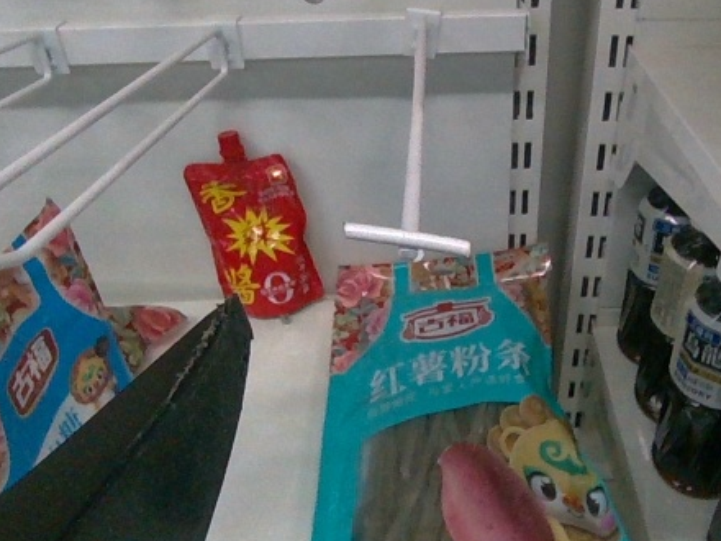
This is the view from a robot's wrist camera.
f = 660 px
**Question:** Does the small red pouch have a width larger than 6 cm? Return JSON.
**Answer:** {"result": true}

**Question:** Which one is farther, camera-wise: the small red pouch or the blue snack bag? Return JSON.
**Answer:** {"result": "small red pouch"}

